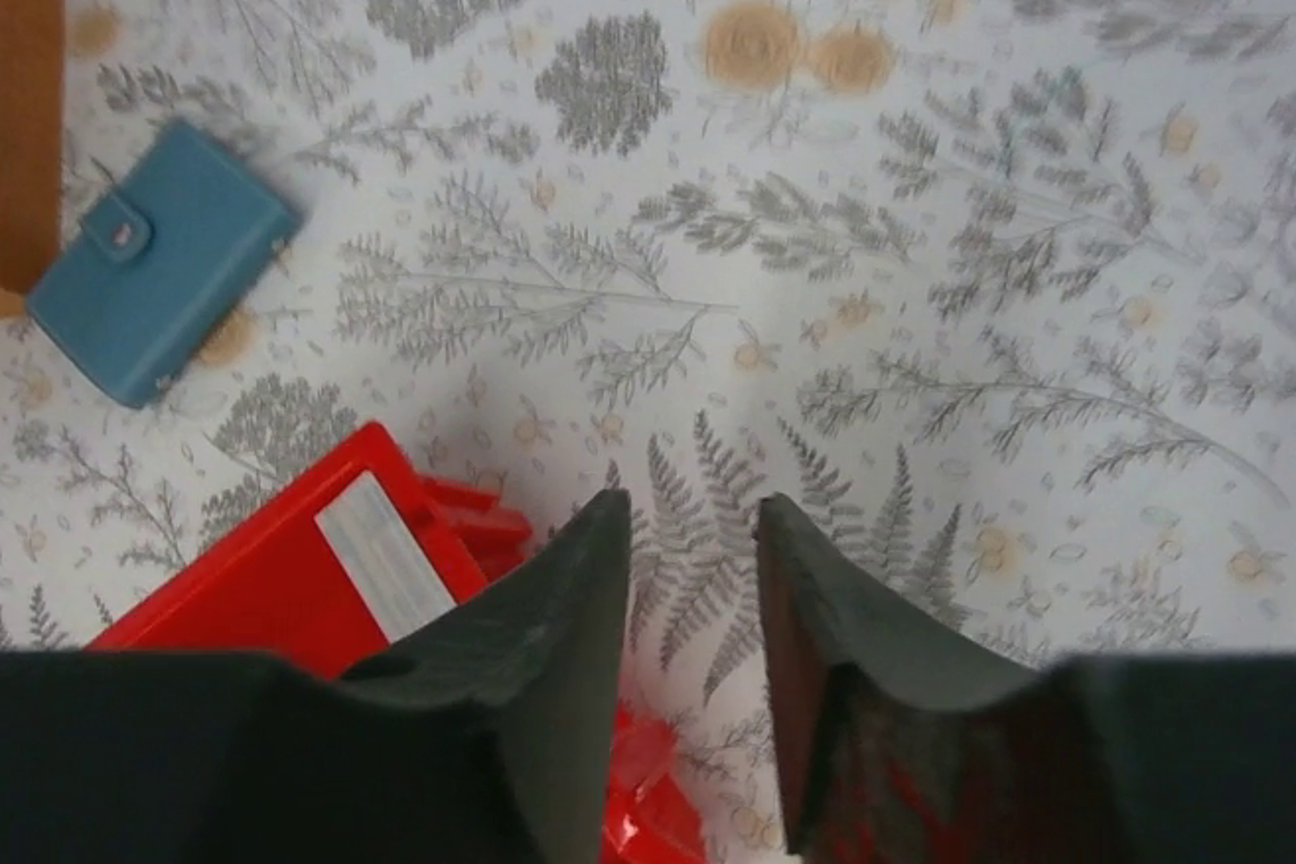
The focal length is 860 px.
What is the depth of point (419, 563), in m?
0.24
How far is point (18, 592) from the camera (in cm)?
35.1
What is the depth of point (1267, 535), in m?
0.27
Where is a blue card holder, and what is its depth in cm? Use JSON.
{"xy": [186, 229], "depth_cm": 34.5}
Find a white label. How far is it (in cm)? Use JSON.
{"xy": [383, 559], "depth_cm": 24.0}
